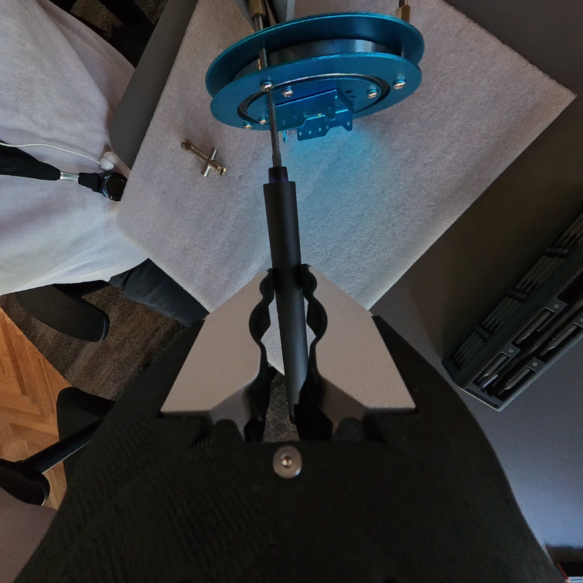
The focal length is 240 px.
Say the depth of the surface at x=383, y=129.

I'd say 19.2 centimeters.

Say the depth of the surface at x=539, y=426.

I'd say 21.5 centimeters.

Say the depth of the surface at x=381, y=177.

I'd say 20.0 centimeters.

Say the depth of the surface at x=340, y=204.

I'd say 21.2 centimeters.

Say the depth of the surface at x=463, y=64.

I'd say 17.2 centimeters.

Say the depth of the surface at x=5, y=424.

I'd say 182.4 centimeters.

